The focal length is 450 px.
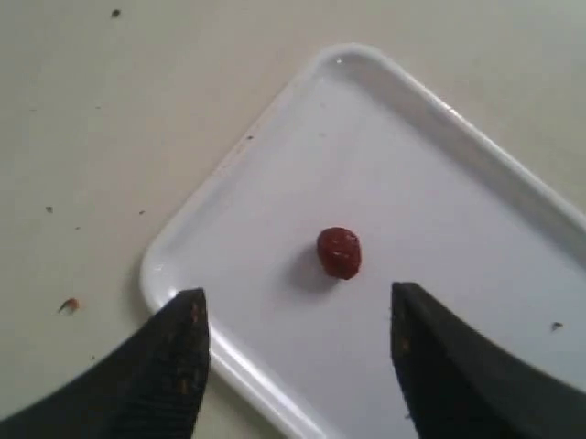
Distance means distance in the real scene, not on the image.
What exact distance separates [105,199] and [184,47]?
0.327 feet

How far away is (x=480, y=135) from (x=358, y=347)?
5.41 inches

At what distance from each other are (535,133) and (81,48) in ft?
0.872

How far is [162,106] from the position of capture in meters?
0.262

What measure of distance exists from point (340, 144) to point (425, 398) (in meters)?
0.178

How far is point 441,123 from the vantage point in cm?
25.8

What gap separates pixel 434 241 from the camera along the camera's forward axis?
0.254 m

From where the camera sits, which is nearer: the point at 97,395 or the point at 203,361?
the point at 97,395

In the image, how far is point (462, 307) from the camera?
252 mm

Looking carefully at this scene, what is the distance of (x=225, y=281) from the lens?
0.831ft

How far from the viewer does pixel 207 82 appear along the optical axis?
26.3 centimetres

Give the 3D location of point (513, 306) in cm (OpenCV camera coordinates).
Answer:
(12.3, 6.0, 25.2)

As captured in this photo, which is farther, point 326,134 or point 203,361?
point 326,134

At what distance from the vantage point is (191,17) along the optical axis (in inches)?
10.44

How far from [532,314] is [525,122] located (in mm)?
108

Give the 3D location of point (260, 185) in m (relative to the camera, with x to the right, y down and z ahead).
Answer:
(-0.018, -0.008, 0.257)

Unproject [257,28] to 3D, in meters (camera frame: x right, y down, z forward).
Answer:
(-0.020, -0.099, 0.264)

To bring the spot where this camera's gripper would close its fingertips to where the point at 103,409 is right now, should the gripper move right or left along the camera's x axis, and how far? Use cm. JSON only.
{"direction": "left", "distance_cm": 2.9}

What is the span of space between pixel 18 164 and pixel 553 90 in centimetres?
30.9

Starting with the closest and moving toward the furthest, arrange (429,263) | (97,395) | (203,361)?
(97,395) → (203,361) → (429,263)

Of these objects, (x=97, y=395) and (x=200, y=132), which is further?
(x=200, y=132)

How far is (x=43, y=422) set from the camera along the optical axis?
0.064 meters

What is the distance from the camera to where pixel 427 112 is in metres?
0.258

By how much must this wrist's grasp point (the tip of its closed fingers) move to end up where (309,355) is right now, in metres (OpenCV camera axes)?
(0.008, 0.055, 0.131)

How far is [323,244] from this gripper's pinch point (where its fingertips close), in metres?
0.116

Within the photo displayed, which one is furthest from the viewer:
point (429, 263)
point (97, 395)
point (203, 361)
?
point (429, 263)

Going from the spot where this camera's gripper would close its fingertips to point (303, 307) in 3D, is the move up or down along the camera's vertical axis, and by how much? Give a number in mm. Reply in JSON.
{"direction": "down", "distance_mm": 29}
